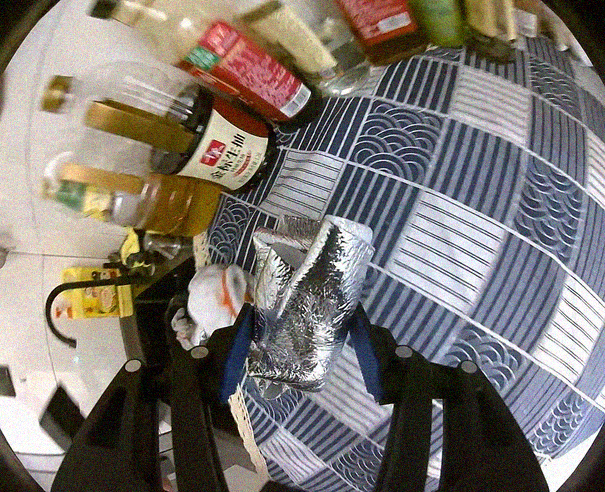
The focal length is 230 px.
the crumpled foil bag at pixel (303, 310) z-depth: 9.4 cm
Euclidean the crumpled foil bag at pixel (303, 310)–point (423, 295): 11.4 cm
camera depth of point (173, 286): 47.8 cm
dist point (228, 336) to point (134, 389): 4.4 cm
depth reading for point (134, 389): 5.0 cm
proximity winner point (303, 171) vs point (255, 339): Point (255, 339)
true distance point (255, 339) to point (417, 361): 7.5 cm
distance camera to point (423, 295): 15.8 cm
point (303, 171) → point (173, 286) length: 42.2 cm
